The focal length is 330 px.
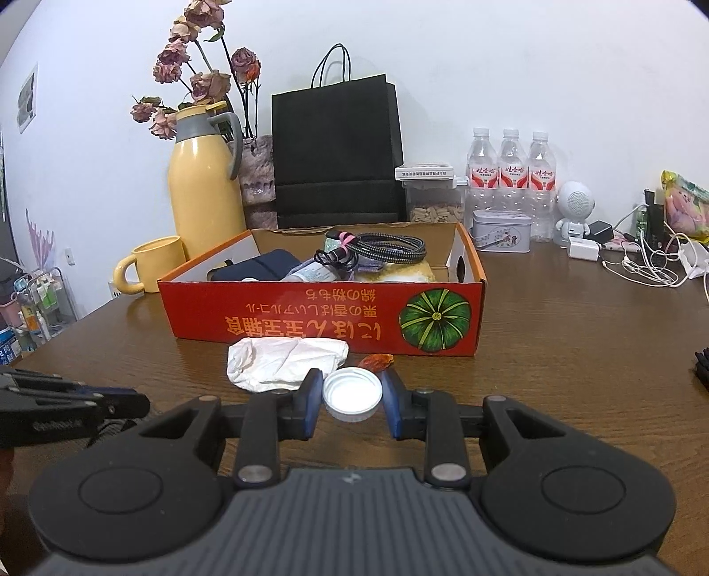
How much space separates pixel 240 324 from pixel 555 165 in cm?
62.5

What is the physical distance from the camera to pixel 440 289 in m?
0.252

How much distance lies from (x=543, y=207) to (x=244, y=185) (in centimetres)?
61.5

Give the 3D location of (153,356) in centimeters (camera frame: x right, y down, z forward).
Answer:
(-22.1, 6.6, 31.4)

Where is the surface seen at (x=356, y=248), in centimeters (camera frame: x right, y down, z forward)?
(0.3, -4.8, 32.9)

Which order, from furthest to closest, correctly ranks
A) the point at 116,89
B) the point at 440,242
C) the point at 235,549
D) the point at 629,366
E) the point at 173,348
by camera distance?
the point at 116,89 > the point at 440,242 > the point at 173,348 > the point at 629,366 > the point at 235,549

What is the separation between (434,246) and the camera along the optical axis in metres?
0.464

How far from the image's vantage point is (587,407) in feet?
0.634

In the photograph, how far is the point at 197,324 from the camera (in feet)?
1.067

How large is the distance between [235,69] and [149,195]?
2.000 feet

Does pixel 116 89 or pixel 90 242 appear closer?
pixel 116 89

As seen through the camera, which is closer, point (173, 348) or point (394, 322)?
point (394, 322)

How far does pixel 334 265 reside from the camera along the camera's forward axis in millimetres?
346

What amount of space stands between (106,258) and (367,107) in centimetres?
121.4

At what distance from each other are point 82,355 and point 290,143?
0.531 meters

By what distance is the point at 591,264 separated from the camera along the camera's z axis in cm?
46.2

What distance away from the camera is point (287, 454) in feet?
0.638

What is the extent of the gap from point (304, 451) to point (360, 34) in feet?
2.514

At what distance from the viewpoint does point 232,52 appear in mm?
639

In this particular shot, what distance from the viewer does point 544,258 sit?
50.1cm

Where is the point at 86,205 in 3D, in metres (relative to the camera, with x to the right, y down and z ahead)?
(-1.138, -0.387, 1.025)

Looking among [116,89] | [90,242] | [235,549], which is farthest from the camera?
[90,242]

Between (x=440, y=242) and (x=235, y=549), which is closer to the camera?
(x=235, y=549)
